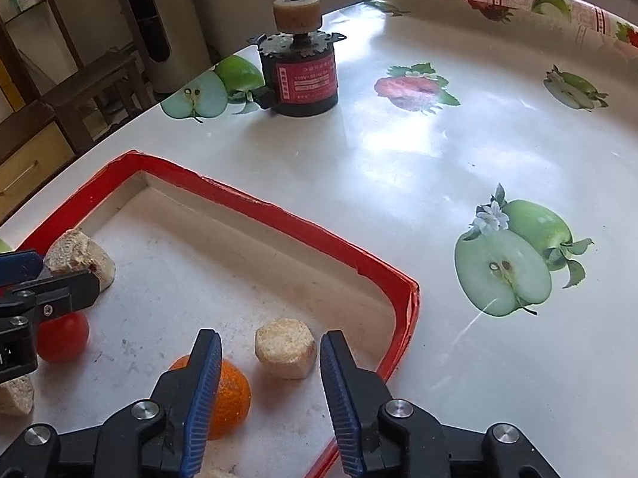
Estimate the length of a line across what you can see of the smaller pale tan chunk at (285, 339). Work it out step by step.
True size ≈ 2.6 cm
Opposite edges: (285, 318), (285, 378)
Apparent size = 378 − 318 = 60 px
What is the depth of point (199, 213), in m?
0.22
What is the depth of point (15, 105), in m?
1.51
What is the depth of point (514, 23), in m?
0.31
